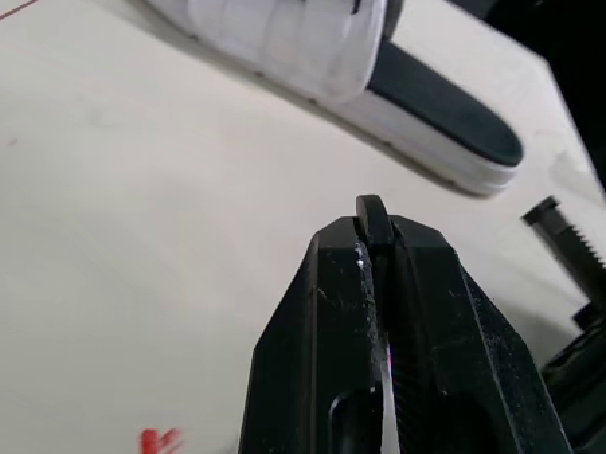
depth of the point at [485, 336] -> 6.7 cm.
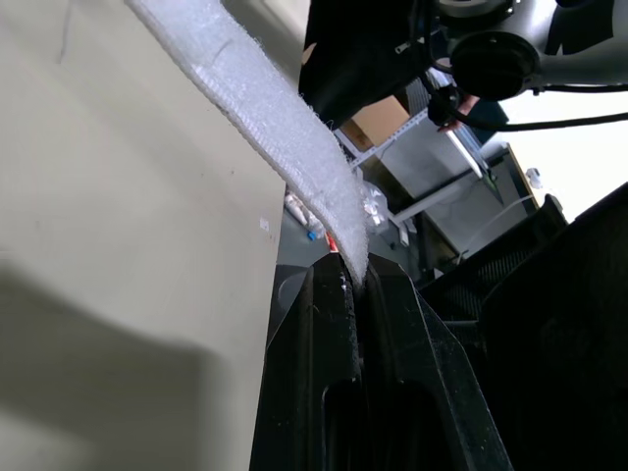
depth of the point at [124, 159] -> 10.8 cm.
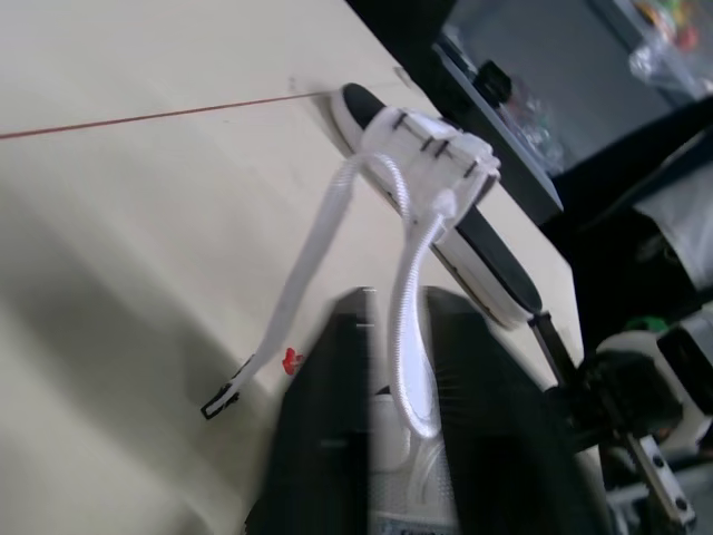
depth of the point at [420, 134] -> 34.4 cm.
